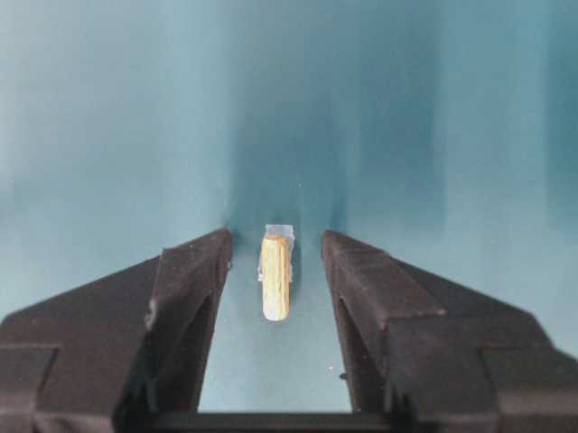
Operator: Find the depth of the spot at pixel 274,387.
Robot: Its depth is about 19.1 cm.
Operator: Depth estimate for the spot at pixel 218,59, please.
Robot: Approximately 16.8 cm.
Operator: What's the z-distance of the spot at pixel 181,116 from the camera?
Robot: I'd estimate 17.1 cm.
